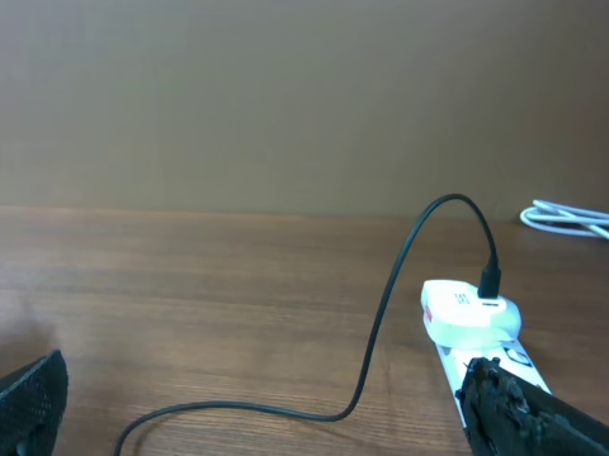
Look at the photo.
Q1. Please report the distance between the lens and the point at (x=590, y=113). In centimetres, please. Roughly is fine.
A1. 59

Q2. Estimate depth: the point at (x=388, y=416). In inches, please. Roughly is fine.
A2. 12

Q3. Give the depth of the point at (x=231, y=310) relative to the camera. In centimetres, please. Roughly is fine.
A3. 42

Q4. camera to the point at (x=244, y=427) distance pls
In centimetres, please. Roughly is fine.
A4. 30

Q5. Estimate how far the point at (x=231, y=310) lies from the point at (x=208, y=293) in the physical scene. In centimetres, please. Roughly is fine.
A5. 4

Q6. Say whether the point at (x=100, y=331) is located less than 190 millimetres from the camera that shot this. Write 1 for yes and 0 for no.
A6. 0

